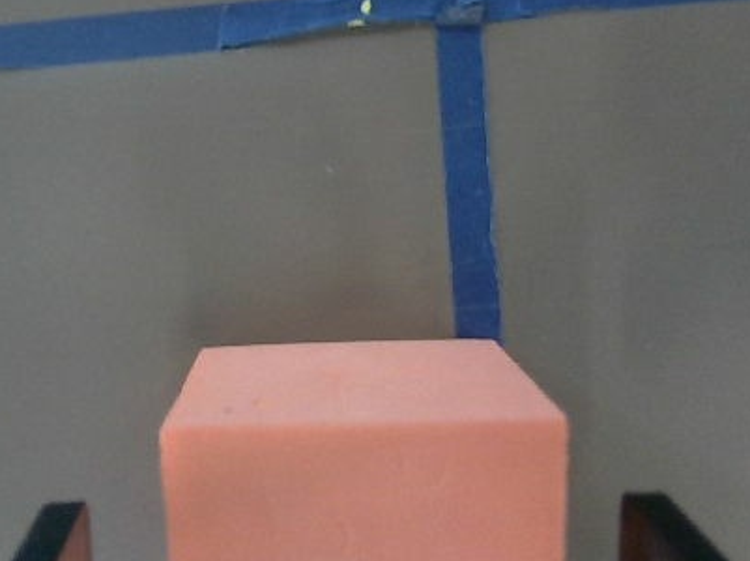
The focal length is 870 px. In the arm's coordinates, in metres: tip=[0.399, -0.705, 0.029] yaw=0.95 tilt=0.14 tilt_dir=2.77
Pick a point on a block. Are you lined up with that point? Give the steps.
Block: at (365, 492)
Spot straight below the gripper: (349, 517)
Error right in the picture ~ 0.002 m
Error up in the picture ~ 0.015 m
Picture right, in the arm's axes = (cos(yaw), sin(yaw)) = (cos(0.95), sin(0.95)) = (0.582, 0.813)
Picture up, in the arm's axes = (-sin(yaw), cos(yaw)) = (-0.813, 0.582)
Move = error right * picture right + error up * picture up = 0.002 * (0.582, 0.813) + 0.015 * (-0.813, 0.582) = (-0.011, 0.010) m
Target = tip + move = (0.399, -0.705) + (-0.011, 0.010) = (0.388, -0.695) m
Distance to move = sqrt((-0.011)**2 + 0.010**2) = 0.015 m
Lined up (within 0.02 m)? 0.015 < 0.02, so yes
